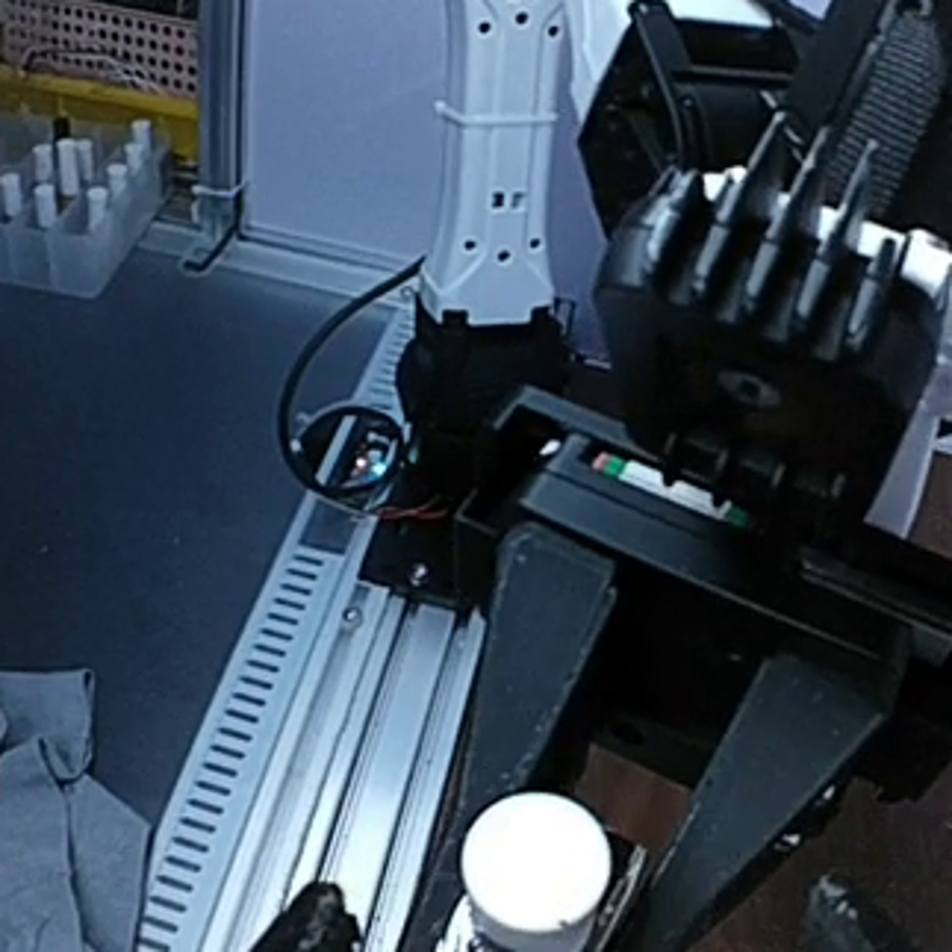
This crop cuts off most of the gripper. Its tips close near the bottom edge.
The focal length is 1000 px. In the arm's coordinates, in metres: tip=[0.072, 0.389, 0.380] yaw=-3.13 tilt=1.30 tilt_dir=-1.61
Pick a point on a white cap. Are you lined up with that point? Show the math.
White cap: pixel (534, 859)
Going straight down, the gripper lands at: (572, 945)
Offset right in the image ~ -0.005 m
Offset up in the image ~ 0.008 m
Image right, in the arm's axes = (cos(yaw), sin(yaw)) = (cos(-3.13), sin(-3.13)) = (-1.000, -0.012)
Image up, in the arm's axes = (-sin(yaw), cos(yaw)) = (0.012, -1.000)
Move = offset right * image right + offset up * image up = -0.005 * (-1.000, -0.012) + 0.008 * (0.012, -1.000) = (0.005, -0.008) m
New position = tip + move = (0.072, 0.389) + (0.005, -0.008) = (0.077, 0.381) m
Distance to move = sqrt(0.005**2 + (-0.008)**2) = 0.009 m
Lined up (within 0.02 m)? 0.009 < 0.02, so yes
